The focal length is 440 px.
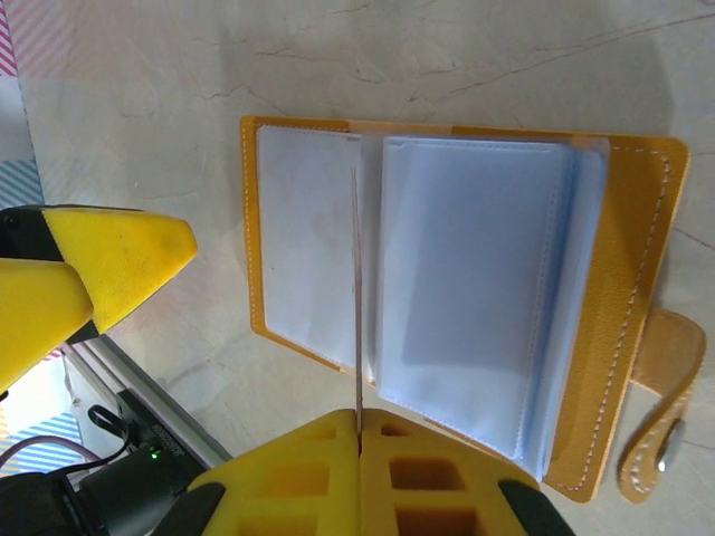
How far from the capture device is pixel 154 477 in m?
0.34

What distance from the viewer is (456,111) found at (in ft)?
0.43

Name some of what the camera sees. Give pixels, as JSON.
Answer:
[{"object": "card", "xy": [358, 290]}]

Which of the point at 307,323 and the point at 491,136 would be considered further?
the point at 307,323

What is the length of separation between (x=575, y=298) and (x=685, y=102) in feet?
0.16

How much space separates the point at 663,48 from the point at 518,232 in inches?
1.99

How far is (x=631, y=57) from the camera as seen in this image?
100mm

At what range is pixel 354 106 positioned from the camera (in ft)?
0.52

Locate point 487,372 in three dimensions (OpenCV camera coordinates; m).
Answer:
(0.041, 0.031, 0.134)

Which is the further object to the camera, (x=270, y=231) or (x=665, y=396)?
(x=270, y=231)

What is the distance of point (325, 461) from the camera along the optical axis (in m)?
0.07

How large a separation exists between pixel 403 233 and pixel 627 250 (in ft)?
0.20

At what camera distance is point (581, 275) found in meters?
0.10

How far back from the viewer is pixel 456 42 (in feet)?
0.41

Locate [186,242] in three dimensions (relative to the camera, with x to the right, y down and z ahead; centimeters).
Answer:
(-6.9, -1.1, 18.1)

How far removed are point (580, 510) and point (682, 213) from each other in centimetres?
9.5

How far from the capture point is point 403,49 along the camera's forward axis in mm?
138

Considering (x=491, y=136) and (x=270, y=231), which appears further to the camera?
(x=270, y=231)
